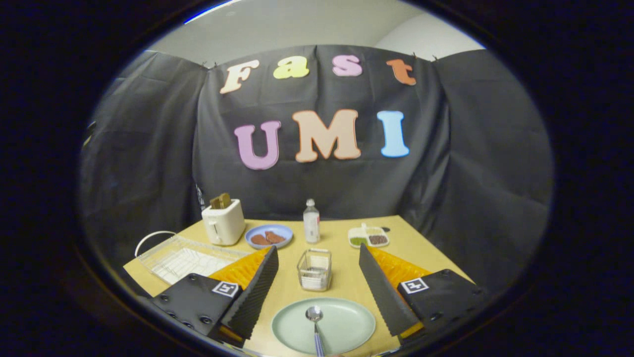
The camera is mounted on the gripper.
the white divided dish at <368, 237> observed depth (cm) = 59.9
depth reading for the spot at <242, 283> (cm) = 7.0
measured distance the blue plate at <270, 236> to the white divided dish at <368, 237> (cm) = 40.1
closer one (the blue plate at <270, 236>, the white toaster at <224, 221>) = white toaster
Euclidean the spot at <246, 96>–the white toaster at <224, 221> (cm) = 87.6
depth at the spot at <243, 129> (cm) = 85.5
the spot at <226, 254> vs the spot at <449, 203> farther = spot at <449, 203>
